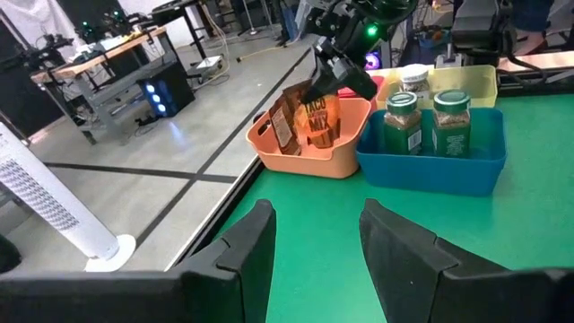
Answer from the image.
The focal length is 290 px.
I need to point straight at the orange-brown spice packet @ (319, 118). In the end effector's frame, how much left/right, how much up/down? 3.7 cm right, then 3.7 cm down
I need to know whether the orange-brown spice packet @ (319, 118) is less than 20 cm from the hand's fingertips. no
